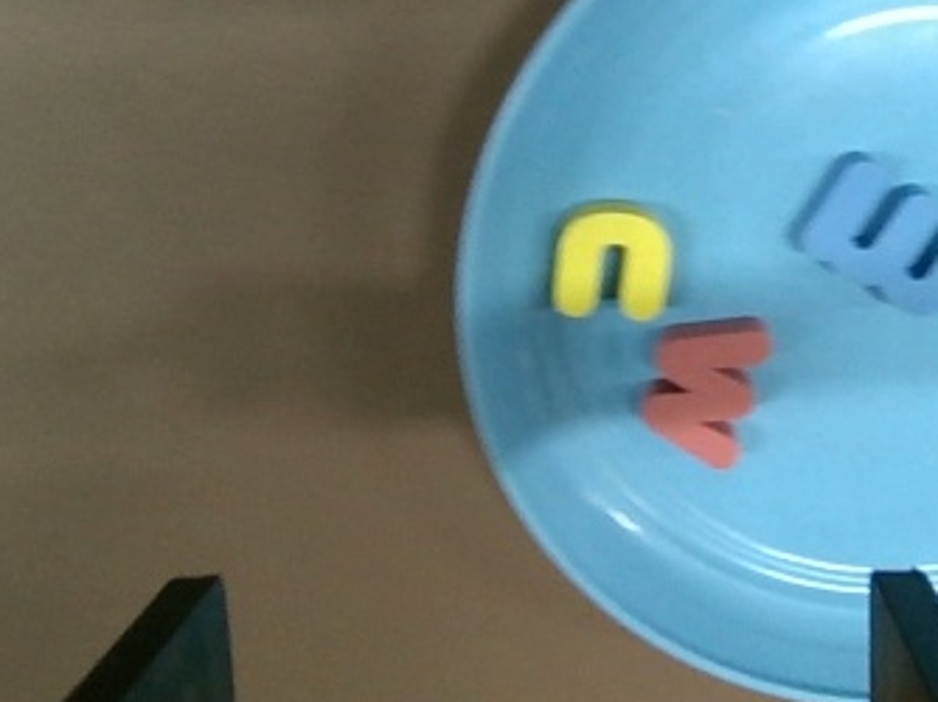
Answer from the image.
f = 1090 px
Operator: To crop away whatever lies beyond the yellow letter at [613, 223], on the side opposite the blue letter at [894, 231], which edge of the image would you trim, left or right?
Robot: Left.
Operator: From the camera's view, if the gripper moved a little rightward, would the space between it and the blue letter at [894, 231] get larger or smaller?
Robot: Smaller.
